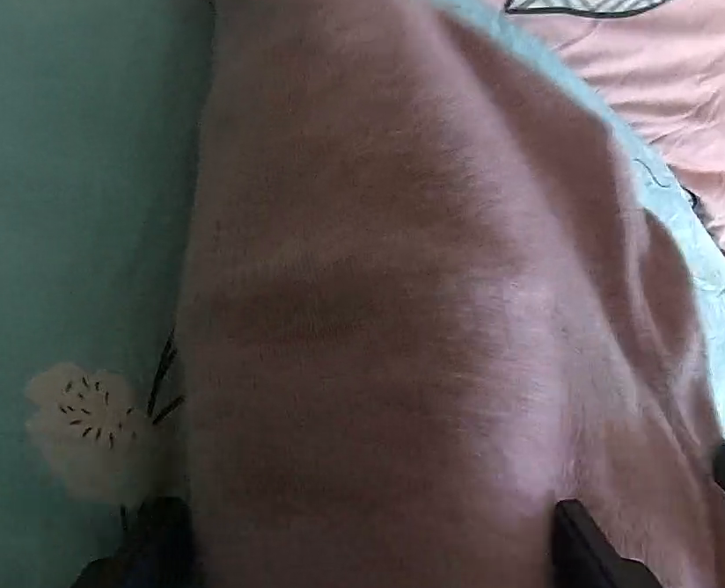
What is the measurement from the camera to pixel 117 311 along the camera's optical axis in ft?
0.371

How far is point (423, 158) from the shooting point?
0.118 m

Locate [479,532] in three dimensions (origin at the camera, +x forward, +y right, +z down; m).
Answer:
(0.086, 0.021, 0.041)

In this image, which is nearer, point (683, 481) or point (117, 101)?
point (117, 101)

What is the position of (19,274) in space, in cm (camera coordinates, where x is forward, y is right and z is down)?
(10.0, -7.4, -0.6)

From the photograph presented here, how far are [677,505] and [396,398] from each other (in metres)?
0.117

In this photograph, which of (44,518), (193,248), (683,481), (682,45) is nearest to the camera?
(44,518)

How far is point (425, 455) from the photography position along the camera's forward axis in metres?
0.089

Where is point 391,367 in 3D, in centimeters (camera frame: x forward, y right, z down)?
(9.5, 0.5, 1.3)

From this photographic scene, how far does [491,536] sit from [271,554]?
3.9cm

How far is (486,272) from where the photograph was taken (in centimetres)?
11.0

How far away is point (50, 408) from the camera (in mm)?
95

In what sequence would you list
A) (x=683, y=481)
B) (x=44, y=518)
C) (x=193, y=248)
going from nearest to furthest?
(x=44, y=518) → (x=193, y=248) → (x=683, y=481)

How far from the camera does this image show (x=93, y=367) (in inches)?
4.13

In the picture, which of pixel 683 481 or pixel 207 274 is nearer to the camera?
pixel 207 274

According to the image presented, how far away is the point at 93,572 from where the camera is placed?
7.4cm

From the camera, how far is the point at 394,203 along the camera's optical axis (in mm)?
110

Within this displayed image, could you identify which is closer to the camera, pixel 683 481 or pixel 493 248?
pixel 493 248

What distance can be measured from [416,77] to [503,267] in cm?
5.5

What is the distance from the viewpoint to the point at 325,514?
85mm

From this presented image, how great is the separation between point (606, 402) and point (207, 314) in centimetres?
11.3

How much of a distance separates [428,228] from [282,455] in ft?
0.174

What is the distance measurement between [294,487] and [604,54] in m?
0.454
